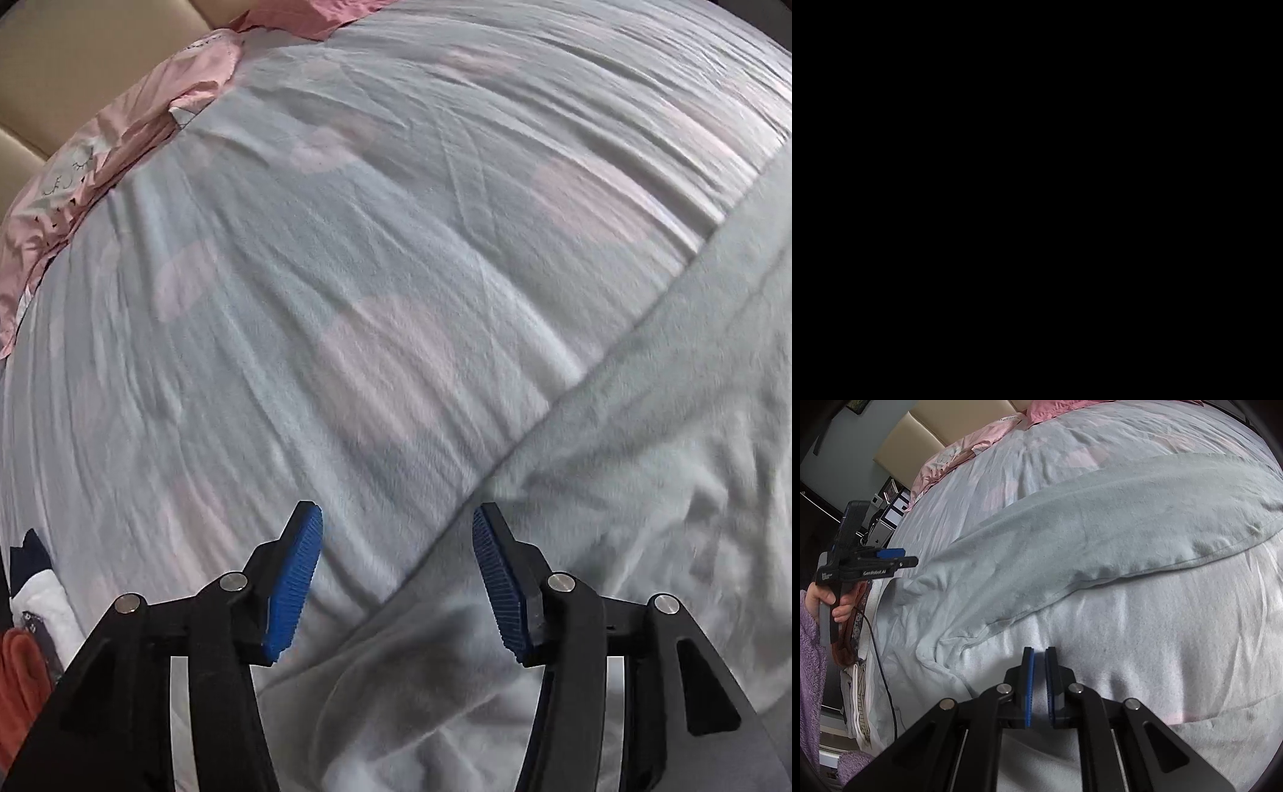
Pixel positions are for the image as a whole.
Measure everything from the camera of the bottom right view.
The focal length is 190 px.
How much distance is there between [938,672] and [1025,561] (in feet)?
0.425

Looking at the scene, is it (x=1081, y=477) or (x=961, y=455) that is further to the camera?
(x=961, y=455)

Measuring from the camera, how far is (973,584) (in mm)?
180

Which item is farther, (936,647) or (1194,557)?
(936,647)

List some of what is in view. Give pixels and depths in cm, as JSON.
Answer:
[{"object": "grey garment", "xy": [1102, 544], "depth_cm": 11.2}]

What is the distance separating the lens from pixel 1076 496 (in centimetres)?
15.0

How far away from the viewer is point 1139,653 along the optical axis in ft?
0.312

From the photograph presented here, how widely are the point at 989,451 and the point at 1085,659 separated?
0.692m

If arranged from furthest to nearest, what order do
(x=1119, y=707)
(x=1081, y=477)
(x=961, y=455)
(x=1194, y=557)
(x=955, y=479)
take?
(x=961, y=455), (x=955, y=479), (x=1081, y=477), (x=1194, y=557), (x=1119, y=707)

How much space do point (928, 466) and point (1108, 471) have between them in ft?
3.304

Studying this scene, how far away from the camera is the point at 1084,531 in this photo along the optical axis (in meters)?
0.144

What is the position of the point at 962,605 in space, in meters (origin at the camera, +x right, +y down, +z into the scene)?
(-0.077, 0.002, 0.176)

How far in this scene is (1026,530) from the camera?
16.8 centimetres

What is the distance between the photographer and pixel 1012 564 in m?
0.165

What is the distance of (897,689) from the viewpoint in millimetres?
181

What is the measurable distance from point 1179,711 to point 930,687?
7.70 inches

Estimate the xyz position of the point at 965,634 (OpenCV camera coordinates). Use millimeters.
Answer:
(-65, 27, 152)

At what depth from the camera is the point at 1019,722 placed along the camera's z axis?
2.56 inches
